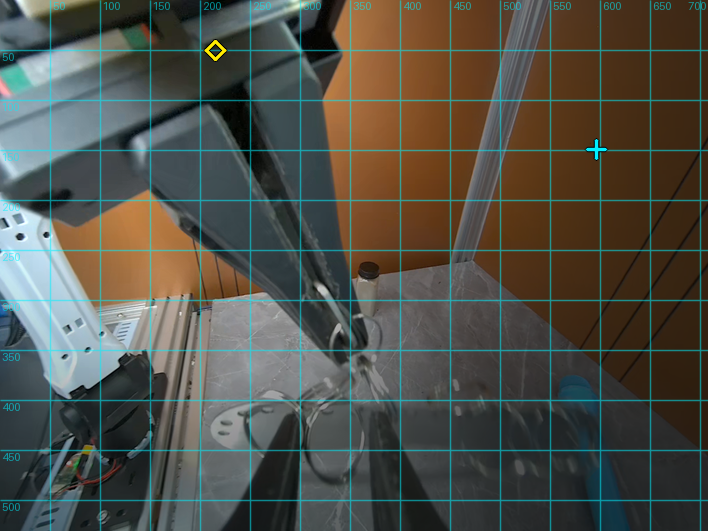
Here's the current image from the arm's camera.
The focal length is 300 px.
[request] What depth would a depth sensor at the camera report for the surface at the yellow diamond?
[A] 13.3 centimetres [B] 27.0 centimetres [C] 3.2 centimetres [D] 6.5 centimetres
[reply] D
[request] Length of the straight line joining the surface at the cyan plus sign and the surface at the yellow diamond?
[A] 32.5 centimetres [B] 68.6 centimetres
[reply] B
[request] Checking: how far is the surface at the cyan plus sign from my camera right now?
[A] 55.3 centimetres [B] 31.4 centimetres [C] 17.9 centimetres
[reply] A
